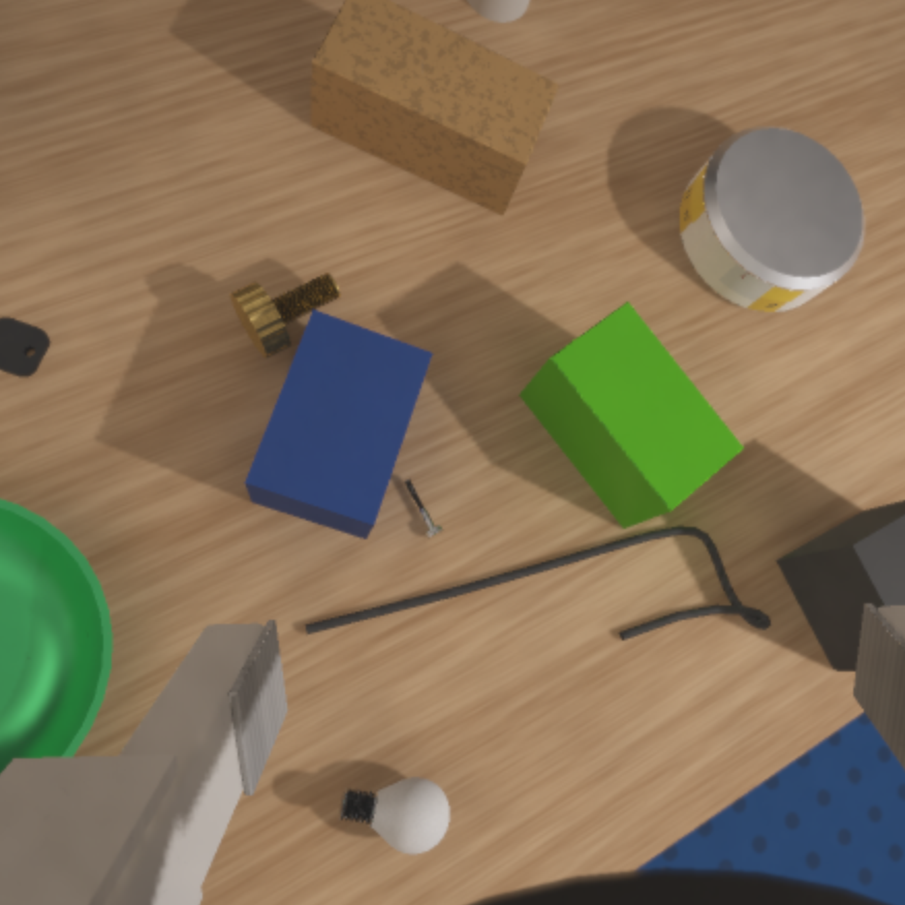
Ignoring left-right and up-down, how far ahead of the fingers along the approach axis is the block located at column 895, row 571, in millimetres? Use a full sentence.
The axial distance from the jaws to the block located at column 895, row 571 is 165 mm.
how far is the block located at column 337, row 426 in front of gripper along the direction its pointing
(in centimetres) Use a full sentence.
The gripper's remaining advance to be level with the block located at column 337, row 426 is 16.0 cm.
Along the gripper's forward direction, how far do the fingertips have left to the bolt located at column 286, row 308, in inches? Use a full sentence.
In the pointing direction, the distance still to close between the jaws and the bolt located at column 286, row 308 is 7.9 in.
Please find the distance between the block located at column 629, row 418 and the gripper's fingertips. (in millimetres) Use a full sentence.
The distance from the fingertips to the block located at column 629, row 418 is 183 mm.
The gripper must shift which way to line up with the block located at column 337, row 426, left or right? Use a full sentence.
In the photo, the block located at column 337, row 426 is found to the left of the gripper.
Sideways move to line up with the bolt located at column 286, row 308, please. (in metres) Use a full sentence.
To line the gripper up with the bolt located at column 286, row 308, it needs to move 0.099 m to the left.
